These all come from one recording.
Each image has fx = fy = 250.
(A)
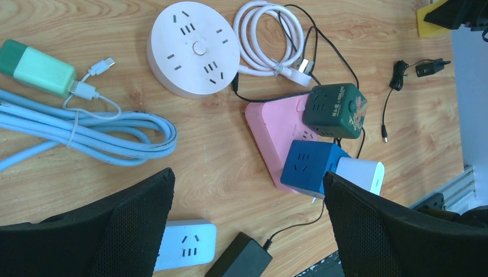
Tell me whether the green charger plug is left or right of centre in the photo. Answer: left
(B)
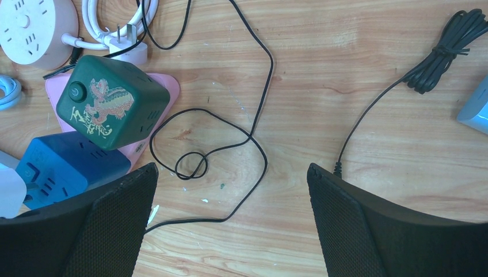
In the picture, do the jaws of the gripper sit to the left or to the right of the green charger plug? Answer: right
